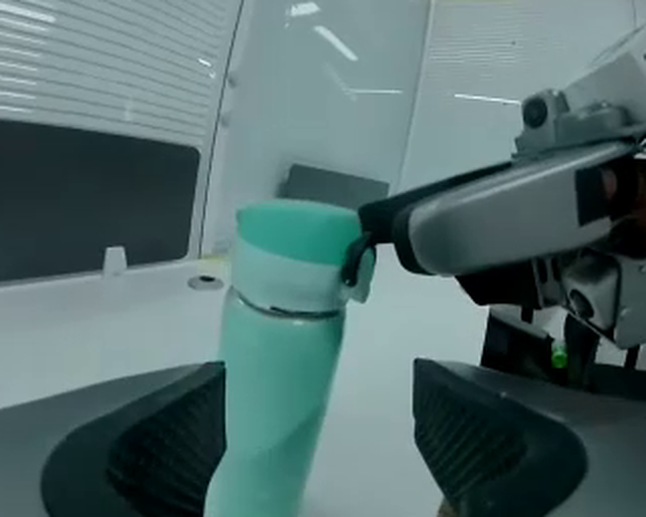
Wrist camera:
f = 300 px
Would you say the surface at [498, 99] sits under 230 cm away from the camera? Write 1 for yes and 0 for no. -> 1
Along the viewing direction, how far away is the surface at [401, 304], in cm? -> ~66.1 cm
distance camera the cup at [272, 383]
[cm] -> ~13.0 cm
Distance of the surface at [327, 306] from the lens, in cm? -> ~12.7 cm
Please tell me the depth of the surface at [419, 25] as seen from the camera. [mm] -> ~1350 mm
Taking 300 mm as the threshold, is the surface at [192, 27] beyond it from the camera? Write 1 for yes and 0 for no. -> 1
